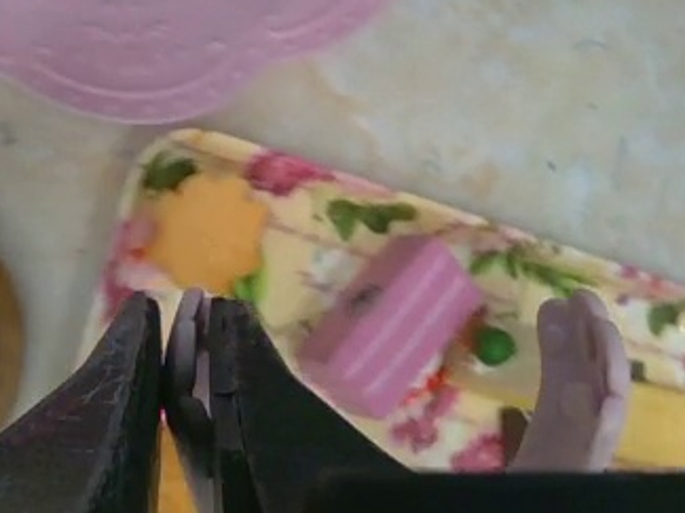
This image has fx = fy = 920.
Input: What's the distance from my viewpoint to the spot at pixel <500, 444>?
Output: About 401 mm.
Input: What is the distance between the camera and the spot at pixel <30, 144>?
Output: About 299 mm.
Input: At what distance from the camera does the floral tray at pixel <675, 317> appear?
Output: About 445 mm.
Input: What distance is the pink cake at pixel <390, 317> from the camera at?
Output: About 339 mm.
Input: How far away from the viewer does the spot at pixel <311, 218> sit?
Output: About 352 mm.
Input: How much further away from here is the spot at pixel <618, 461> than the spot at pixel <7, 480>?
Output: About 352 mm.
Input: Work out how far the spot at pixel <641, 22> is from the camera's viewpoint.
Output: About 430 mm.
